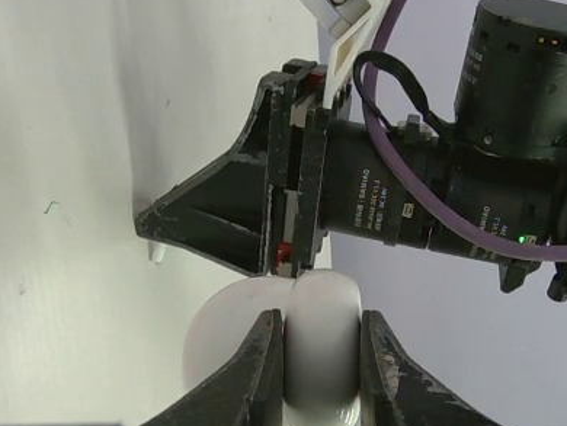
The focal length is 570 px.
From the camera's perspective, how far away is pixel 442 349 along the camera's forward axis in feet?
2.541

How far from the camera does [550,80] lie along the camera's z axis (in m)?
0.213

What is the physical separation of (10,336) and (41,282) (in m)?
0.027

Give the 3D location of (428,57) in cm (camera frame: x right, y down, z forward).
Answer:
(18.9, -20.2, 73.7)

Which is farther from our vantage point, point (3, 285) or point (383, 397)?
point (3, 285)

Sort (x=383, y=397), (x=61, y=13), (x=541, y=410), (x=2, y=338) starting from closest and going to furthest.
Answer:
1. (x=383, y=397)
2. (x=2, y=338)
3. (x=61, y=13)
4. (x=541, y=410)

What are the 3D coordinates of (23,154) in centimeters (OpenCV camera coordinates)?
(-10.7, -2.4, 24.4)

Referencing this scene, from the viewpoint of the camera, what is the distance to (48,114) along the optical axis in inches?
10.24

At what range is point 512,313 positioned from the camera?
29.02 inches

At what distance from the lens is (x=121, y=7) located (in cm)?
31.8

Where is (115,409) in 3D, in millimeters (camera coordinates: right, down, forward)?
(-85, 100, 291)

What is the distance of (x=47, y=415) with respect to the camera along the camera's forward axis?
24.7 centimetres

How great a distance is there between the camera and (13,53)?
243 millimetres

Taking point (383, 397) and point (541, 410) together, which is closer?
point (383, 397)

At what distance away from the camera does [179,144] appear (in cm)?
37.0

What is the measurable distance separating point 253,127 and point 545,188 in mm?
134

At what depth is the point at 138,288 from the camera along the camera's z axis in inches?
12.50

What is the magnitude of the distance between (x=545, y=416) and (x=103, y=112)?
71.3cm

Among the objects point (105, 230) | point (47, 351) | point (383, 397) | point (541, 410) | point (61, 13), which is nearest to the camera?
point (383, 397)

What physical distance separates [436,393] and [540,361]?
0.741 m

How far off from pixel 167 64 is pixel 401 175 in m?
0.182

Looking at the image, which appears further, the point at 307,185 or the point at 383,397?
the point at 307,185

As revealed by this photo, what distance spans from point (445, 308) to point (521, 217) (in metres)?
0.550
